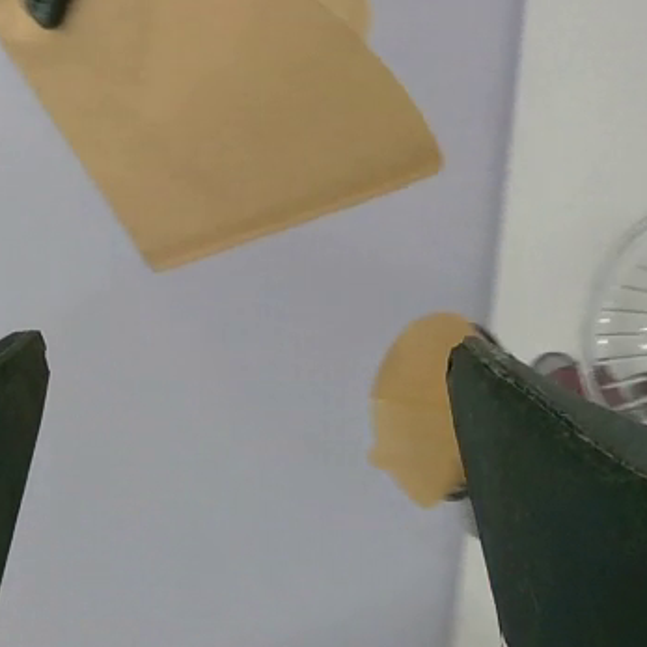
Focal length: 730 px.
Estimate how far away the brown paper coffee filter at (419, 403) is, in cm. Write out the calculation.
Actual size ≈ 10.5 cm
Edges: (413, 498), (426, 317)
Apparent size = √((426 − 413)² + (498 − 317)²) = 181 px
Depth = focal length × actual size ÷ apparent size = 730 × 10.5 ÷ 181 = 42.3 cm
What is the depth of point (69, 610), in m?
0.65
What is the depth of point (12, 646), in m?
0.63
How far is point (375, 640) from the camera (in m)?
0.71
